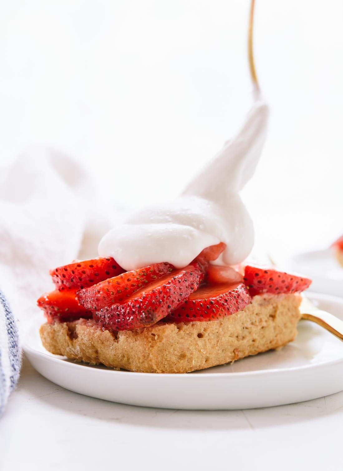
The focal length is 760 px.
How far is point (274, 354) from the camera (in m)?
0.289
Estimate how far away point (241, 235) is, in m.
0.288
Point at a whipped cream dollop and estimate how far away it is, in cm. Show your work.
Location: (197, 210)
Endpoints: (125, 269), (267, 121)
Size in pixels = √((267 - 125)² + (269 - 121)²) = 205 px
Physical size ≈ 7.7 cm
Depth = focal length · physical size / size in pixels = 760 · 7.7 / 205 = 28.5 cm
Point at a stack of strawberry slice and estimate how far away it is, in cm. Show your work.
Location: (158, 290)
Endpoints: (39, 298), (309, 283)
Size in pixels = √((309 - 39)² + (298 - 283)²) = 270 px
Physical size ≈ 9.4 cm
Depth = focal length · physical size / size in pixels = 760 · 9.4 / 270 = 26.5 cm
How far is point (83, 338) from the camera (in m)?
0.265
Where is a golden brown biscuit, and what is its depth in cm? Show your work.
Location: (181, 339)
Endpoints: (49, 350), (296, 326)
Size in pixels = √((296 - 49)² + (350 - 326)²) = 248 px
Physical size ≈ 8.7 cm
Depth = focal length · physical size / size in pixels = 760 · 8.7 / 248 = 26.7 cm
